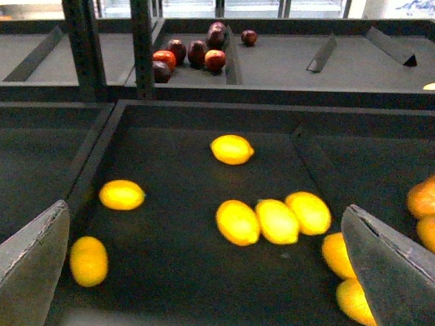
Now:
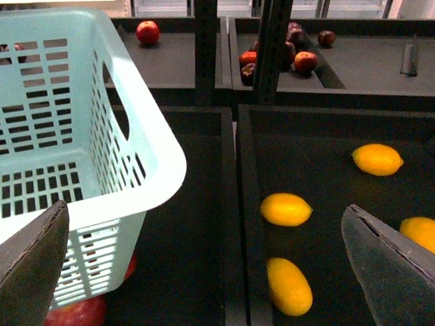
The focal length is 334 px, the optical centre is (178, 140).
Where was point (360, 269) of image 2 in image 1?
on the gripper
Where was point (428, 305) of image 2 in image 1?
on the gripper
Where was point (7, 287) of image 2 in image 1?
on the gripper
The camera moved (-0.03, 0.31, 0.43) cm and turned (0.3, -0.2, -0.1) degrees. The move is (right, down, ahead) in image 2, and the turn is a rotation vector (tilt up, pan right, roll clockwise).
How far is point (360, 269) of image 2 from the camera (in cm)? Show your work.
Same point in image 1: it moves with the camera, so can't triangulate
Depth by eye ≈ 9.0 cm
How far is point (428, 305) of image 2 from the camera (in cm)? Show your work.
Same point in image 1: it moves with the camera, so can't triangulate
Depth by eye ≈ 7.0 cm
